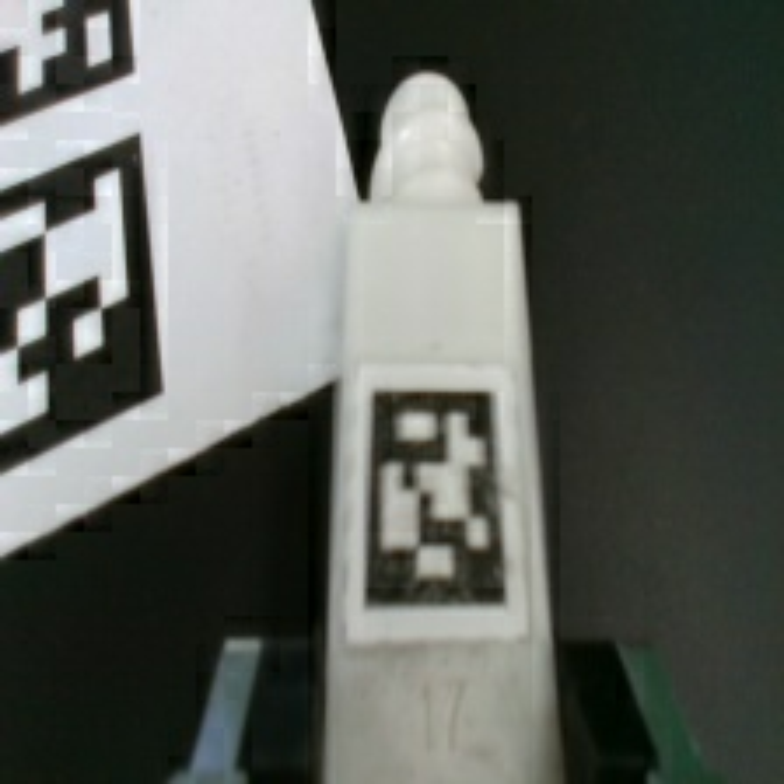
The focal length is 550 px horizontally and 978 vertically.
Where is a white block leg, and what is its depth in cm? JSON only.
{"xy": [439, 351], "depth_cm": 7.9}
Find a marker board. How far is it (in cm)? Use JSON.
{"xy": [141, 281], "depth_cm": 12.9}
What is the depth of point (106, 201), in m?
0.137
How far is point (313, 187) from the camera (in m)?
0.138
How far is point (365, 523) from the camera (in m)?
0.072
